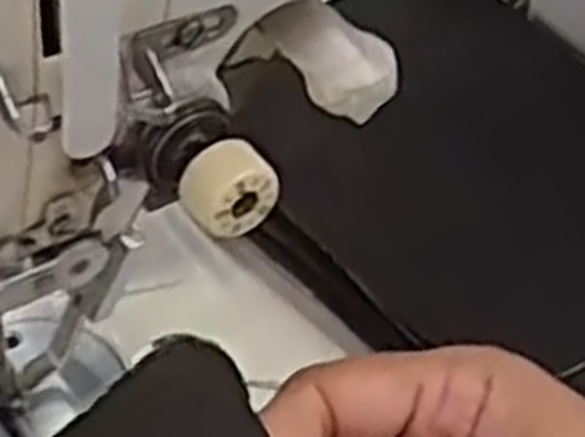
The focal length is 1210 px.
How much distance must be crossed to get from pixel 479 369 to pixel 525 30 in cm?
25.4

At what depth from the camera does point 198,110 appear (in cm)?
28.0

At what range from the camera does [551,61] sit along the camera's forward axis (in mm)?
477

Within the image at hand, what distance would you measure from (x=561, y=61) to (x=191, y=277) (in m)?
0.175

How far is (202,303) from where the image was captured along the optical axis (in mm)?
411

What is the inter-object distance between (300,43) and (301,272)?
0.129 metres

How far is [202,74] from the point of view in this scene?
28.1cm

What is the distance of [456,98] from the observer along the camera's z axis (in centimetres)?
45.8

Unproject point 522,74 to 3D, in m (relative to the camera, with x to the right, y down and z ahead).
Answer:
(0.090, -0.056, 0.469)

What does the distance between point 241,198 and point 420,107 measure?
194 millimetres

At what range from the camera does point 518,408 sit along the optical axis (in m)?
0.266

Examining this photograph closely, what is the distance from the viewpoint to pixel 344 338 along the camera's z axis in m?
0.394

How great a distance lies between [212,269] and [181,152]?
142 mm

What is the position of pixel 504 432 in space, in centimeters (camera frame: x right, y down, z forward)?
(4.7, 4.7, 26.5)

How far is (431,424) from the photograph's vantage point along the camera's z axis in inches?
10.64

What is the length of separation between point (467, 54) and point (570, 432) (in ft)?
0.791

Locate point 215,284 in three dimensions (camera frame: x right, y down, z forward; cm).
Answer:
(-2.6, 2.2, 41.4)

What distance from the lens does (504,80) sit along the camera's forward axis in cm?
46.6
